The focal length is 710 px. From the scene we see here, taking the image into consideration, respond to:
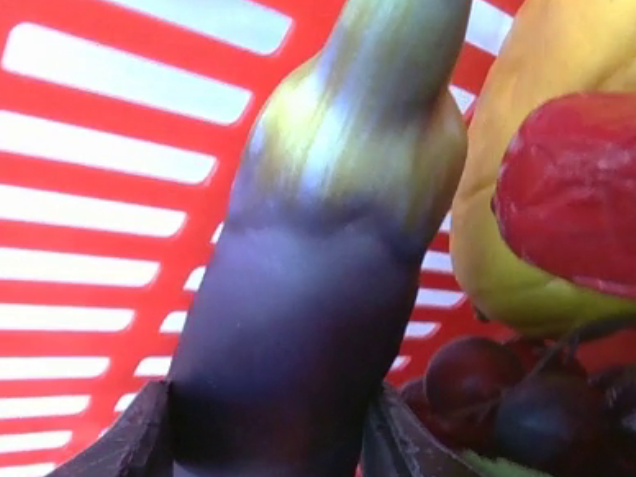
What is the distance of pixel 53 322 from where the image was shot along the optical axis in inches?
5.83

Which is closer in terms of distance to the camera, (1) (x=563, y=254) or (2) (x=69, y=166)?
(1) (x=563, y=254)

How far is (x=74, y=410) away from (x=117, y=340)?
0.027 metres

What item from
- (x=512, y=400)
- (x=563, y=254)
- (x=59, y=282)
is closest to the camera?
(x=563, y=254)

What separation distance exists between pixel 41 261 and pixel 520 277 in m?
0.091

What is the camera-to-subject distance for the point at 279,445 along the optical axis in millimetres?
126

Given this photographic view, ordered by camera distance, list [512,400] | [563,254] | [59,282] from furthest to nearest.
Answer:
[59,282]
[512,400]
[563,254]

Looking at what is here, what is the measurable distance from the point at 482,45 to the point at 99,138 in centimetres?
7.3

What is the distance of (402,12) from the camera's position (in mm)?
85

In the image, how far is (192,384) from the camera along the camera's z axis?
126 mm

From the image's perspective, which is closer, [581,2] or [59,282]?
[581,2]

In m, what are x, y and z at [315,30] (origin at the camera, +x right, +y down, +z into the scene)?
(-0.001, -0.035, 0.123)

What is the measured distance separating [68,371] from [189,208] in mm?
54

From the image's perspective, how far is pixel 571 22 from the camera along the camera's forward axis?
0.112m

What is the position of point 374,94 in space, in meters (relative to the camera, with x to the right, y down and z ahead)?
(0.007, -0.018, 0.091)

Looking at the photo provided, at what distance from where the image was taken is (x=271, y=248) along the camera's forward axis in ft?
0.349

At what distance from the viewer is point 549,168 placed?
0.325 ft

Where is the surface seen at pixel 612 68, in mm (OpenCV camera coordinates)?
(43, -25, 108)

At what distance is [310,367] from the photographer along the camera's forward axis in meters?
0.116

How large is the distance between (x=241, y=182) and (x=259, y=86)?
26mm

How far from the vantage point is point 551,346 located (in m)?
0.135

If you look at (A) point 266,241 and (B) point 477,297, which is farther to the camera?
(B) point 477,297
